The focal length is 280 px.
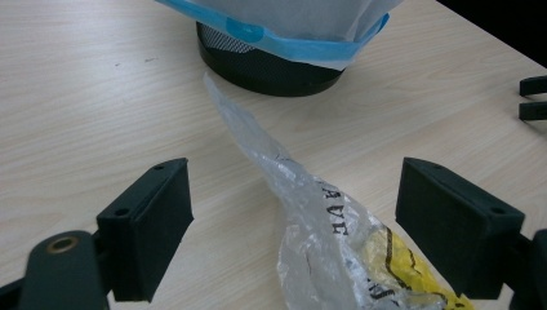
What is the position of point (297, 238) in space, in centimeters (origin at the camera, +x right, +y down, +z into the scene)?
(1.6, 5.7, 19.4)

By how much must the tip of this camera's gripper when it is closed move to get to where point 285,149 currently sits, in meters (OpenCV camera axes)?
(0.002, -0.013, 0.154)

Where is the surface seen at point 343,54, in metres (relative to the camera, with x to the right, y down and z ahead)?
(0.062, -0.089, 0.249)

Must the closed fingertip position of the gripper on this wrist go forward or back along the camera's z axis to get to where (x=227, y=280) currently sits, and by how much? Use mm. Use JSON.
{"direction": "forward", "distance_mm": 74}

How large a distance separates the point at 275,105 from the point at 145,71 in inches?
5.61

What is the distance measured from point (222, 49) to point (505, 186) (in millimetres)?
334

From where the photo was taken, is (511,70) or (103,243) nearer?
(103,243)

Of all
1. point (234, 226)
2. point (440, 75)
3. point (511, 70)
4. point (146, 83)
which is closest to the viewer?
point (234, 226)

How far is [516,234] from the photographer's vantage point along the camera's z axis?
65 millimetres

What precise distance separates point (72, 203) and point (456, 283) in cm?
23.0

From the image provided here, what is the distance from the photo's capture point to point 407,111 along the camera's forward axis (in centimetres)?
34.1

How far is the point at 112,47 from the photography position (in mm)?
310

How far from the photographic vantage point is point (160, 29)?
1.142 feet

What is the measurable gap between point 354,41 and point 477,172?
19.7 cm

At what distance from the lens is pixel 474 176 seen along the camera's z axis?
29.4 cm

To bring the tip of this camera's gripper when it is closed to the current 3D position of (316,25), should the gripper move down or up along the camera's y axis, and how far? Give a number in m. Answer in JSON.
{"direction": "up", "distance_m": 0.111}

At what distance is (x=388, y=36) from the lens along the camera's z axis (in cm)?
45.5

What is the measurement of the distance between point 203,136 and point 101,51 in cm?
16.2

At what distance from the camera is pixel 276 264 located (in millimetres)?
200

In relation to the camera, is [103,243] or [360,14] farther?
[360,14]

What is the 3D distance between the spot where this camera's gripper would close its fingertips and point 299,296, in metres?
0.10

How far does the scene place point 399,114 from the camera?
13.16 inches

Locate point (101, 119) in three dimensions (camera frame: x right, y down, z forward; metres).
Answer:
(-0.153, -0.032, 0.247)

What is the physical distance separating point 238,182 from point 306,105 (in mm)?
127

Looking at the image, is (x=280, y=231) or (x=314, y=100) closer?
(x=280, y=231)

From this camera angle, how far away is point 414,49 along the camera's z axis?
44.5 centimetres

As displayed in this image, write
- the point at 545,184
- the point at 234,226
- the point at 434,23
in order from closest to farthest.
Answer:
the point at 234,226, the point at 545,184, the point at 434,23
